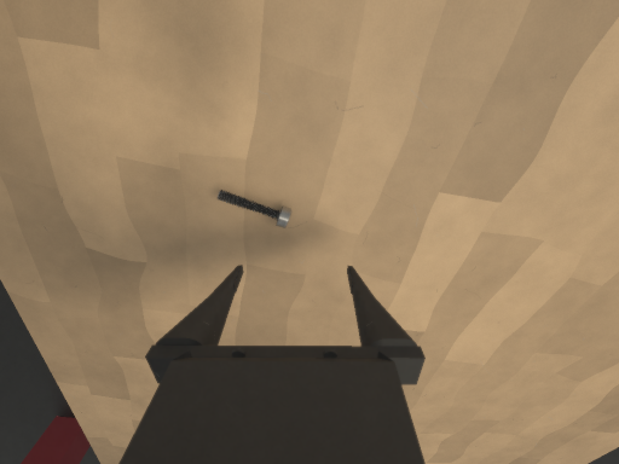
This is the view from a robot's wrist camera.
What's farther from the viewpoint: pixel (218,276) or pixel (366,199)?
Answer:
pixel (218,276)
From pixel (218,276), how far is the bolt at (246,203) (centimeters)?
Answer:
about 8.1 centimeters
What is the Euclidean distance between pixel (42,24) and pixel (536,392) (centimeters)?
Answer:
about 53.5 centimeters
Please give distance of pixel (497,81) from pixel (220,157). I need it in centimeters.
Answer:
about 17.0 centimeters
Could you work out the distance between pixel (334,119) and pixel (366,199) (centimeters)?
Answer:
about 5.9 centimeters
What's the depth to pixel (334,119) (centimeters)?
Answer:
about 15.9 centimeters
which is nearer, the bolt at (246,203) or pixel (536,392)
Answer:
the bolt at (246,203)
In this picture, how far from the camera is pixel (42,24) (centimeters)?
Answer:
about 13.7 centimeters
